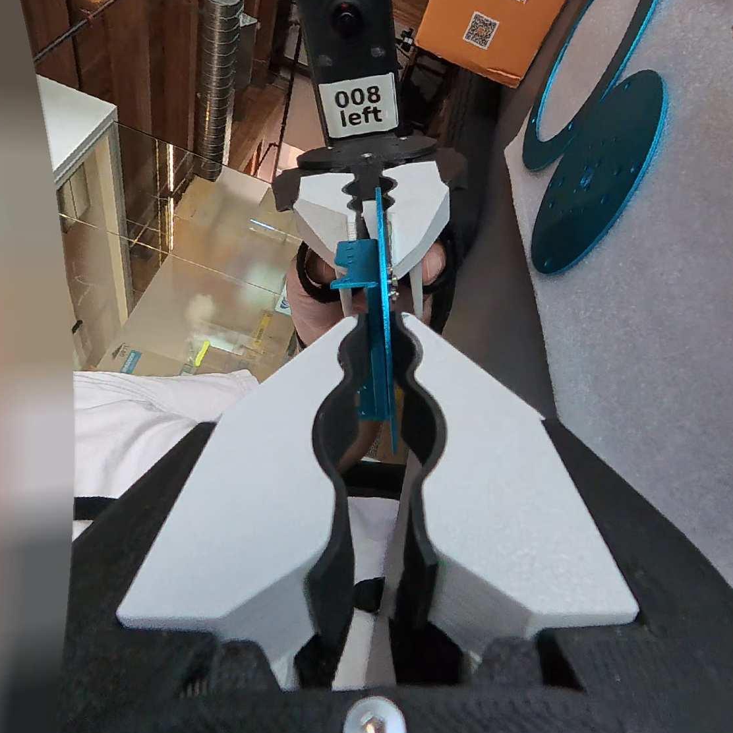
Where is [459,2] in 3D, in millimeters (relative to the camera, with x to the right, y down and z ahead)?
(63, -249, 359)

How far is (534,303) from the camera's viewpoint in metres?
0.23

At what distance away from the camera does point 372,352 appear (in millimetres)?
138

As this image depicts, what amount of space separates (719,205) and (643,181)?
43 mm

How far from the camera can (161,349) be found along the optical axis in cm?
274.7

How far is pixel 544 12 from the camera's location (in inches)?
14.00

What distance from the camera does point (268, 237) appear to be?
3.31 m

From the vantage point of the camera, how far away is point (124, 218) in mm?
3332

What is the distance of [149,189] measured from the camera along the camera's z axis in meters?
3.46

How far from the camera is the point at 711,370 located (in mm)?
113

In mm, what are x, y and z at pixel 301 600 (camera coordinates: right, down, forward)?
(-9, 30, 70)

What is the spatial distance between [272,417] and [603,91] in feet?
0.69

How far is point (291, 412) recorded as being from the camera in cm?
9.7

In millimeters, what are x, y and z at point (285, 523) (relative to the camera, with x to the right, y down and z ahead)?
(-12, 22, 76)
